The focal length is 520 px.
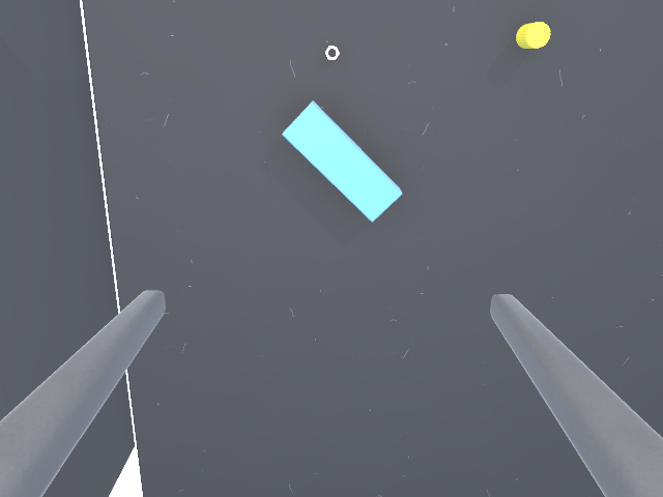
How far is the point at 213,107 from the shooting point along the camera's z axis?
0.42 m

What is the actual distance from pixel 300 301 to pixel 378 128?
0.17m

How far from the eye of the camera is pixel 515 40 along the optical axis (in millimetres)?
399

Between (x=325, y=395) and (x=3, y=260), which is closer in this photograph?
(x=325, y=395)

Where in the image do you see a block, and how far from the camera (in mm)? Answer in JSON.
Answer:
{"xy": [342, 162], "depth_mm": 411}

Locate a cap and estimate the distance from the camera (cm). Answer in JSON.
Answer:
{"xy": [532, 35], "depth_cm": 37.7}

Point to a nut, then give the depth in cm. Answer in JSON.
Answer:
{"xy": [328, 49], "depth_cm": 39.7}

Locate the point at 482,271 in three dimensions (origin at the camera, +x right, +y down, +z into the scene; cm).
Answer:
(13.5, 2.1, 46.5)

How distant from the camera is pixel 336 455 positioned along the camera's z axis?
53.7 cm

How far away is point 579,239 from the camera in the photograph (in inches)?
17.89

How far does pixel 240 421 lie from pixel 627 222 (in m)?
0.41

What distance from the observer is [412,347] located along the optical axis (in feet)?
1.62

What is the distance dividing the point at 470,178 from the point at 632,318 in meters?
0.21

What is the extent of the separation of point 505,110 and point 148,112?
0.29 metres

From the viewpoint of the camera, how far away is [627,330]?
0.48 meters

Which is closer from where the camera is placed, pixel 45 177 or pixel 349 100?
pixel 349 100

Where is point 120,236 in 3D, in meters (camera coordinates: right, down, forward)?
(-0.186, -0.010, 0.456)

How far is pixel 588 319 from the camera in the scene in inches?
18.94

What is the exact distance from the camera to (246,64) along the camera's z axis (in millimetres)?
406
